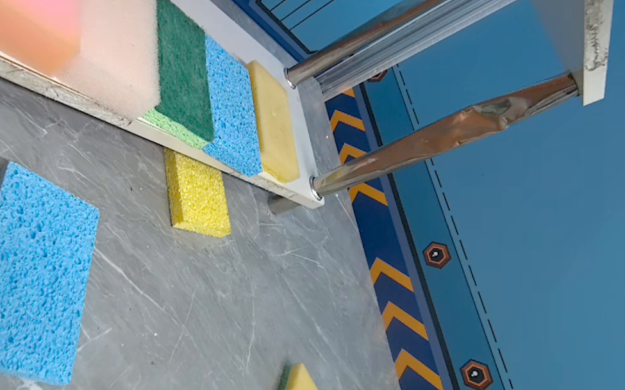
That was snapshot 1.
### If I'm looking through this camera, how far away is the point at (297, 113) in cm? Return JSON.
{"result_cm": 61.1}

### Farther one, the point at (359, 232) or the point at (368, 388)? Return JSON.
{"result": "point at (359, 232)"}

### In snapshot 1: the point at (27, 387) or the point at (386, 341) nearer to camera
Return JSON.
{"result": "point at (27, 387)"}

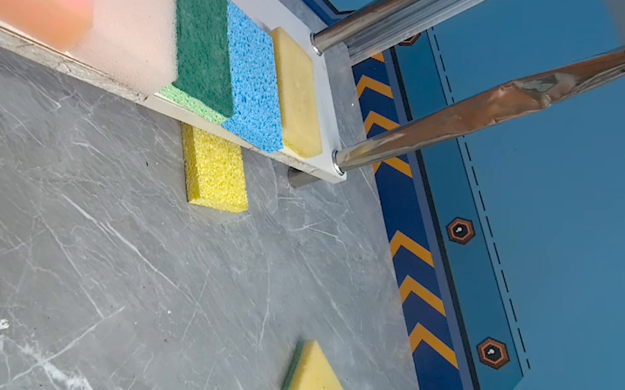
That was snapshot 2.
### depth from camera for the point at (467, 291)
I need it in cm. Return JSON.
{"result_cm": 85.6}

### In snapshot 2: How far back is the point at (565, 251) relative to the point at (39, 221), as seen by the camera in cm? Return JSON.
{"result_cm": 55.9}

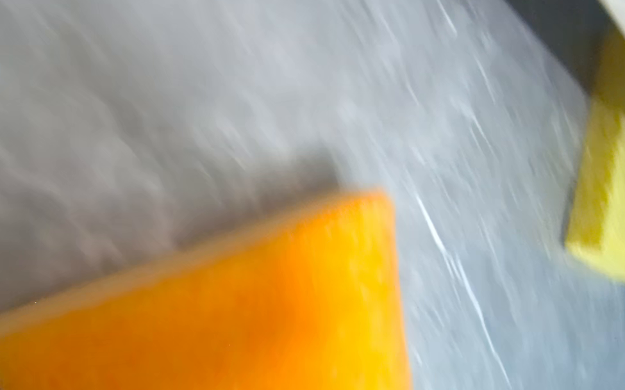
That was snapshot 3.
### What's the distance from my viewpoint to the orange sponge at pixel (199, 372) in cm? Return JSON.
{"result_cm": 10.2}

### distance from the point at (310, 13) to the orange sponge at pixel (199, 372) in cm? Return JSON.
{"result_cm": 10.8}

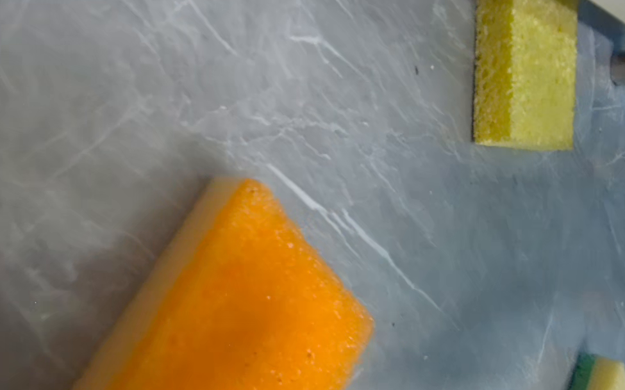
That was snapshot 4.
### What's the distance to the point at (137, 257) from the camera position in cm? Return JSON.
{"result_cm": 10.9}

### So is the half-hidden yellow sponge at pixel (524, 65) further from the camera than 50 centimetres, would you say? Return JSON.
{"result": false}

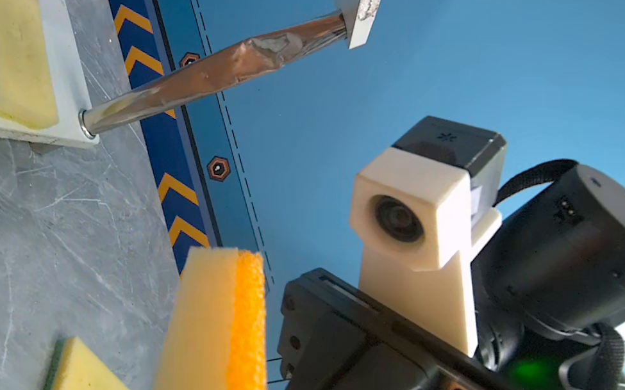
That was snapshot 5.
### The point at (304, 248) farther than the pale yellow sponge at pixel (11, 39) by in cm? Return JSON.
{"result_cm": 53.1}

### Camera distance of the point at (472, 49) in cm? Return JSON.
{"result_cm": 80.0}

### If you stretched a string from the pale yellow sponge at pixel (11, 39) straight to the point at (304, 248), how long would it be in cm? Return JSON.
{"result_cm": 60.3}

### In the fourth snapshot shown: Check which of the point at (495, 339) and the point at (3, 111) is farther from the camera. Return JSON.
{"result": "point at (495, 339)"}

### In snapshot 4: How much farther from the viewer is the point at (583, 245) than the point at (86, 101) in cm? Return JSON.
{"result_cm": 26.3}

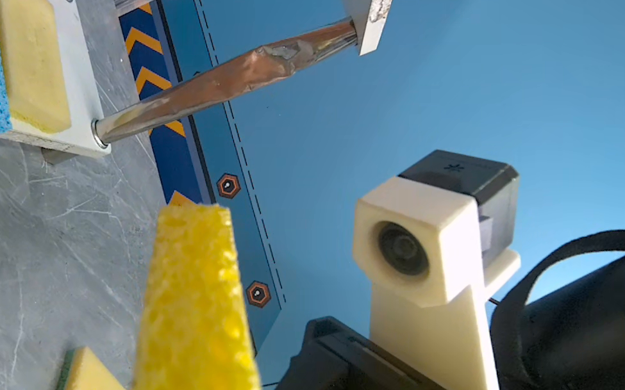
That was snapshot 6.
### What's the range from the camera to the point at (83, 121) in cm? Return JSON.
{"result_cm": 38.7}

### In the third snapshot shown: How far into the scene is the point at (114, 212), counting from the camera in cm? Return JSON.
{"result_cm": 10.1}

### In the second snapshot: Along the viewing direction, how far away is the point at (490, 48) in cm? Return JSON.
{"result_cm": 91.2}

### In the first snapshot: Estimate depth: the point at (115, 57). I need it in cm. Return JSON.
{"result_cm": 26.0}

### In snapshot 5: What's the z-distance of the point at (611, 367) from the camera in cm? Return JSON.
{"result_cm": 26.7}

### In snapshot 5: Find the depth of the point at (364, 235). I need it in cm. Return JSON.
{"result_cm": 17.9}

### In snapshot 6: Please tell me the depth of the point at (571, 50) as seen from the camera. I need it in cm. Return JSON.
{"result_cm": 79.9}

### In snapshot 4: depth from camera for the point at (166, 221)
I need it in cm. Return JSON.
{"result_cm": 11.5}

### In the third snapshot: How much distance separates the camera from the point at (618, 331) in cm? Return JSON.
{"result_cm": 35.4}

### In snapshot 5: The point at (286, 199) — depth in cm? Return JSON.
{"result_cm": 81.0}

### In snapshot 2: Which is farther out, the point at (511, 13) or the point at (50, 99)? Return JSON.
{"result": "point at (511, 13)"}

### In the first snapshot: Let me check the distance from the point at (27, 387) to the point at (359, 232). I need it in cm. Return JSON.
{"result_cm": 77.2}

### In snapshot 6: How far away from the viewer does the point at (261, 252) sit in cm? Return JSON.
{"result_cm": 80.4}

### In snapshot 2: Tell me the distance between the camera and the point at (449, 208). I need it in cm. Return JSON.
{"result_cm": 89.2}

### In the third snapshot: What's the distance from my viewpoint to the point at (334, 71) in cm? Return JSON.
{"result_cm": 15.3}

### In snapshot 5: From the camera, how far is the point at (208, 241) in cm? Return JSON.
{"result_cm": 80.2}

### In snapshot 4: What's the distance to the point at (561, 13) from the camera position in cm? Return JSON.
{"result_cm": 26.6}

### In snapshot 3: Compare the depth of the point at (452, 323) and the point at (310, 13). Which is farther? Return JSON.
{"result": "point at (452, 323)"}

